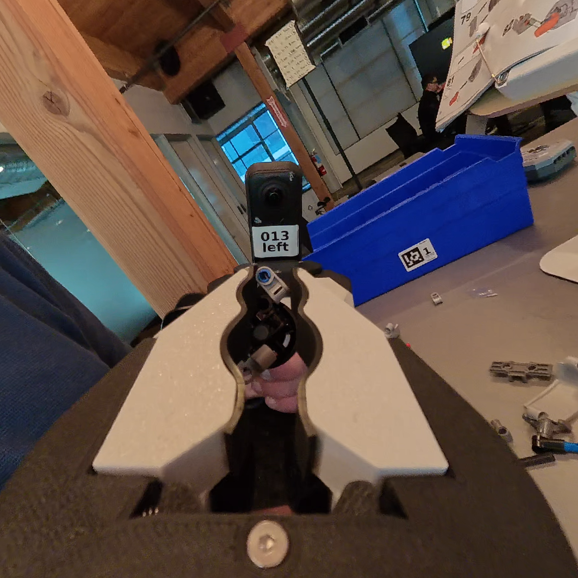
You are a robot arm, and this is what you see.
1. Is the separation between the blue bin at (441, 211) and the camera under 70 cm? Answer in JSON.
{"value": true}
